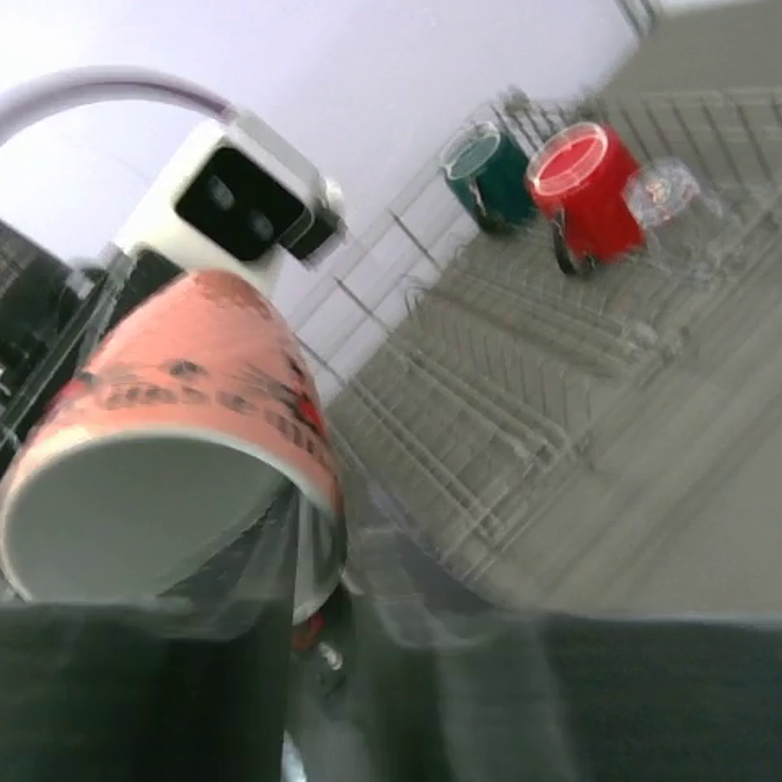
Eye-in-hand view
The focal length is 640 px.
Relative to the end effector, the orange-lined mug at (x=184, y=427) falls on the left.
